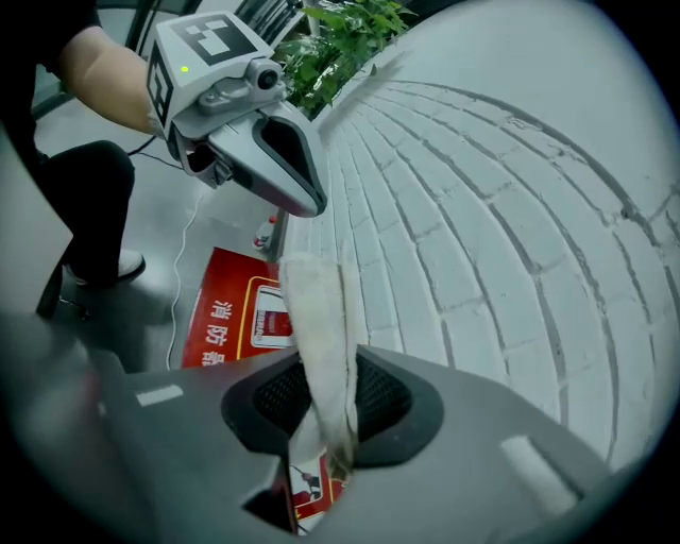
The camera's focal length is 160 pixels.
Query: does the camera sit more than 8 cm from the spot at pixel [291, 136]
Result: Yes.
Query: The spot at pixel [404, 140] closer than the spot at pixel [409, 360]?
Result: No.
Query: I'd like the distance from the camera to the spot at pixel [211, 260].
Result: Roughly 13.6 cm.
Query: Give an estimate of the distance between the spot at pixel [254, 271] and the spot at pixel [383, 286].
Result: Roughly 20.7 cm.
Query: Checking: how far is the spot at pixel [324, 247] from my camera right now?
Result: Roughly 47.7 cm.
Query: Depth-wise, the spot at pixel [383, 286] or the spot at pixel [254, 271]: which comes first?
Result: The spot at pixel [254, 271].
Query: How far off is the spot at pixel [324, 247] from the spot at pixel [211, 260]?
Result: Roughly 35.6 cm.
